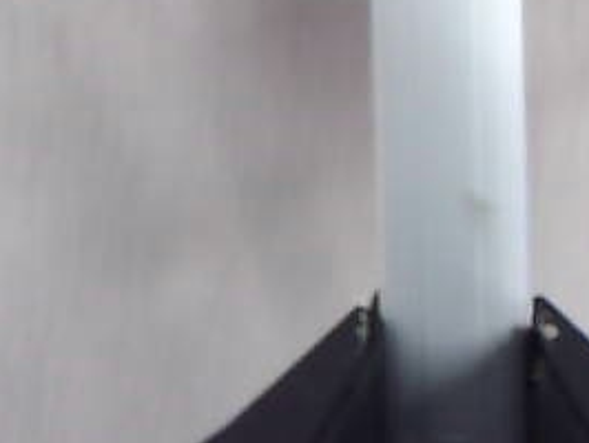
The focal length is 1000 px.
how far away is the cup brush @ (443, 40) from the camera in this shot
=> 109 millimetres
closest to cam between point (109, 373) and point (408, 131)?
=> Point (408, 131)
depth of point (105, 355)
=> 325 millimetres
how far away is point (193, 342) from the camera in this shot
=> 321 millimetres
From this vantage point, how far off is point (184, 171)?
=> 329 millimetres
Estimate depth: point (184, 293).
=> 323 millimetres
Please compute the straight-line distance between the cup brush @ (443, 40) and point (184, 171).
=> 226 millimetres
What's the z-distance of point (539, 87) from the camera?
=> 314 millimetres
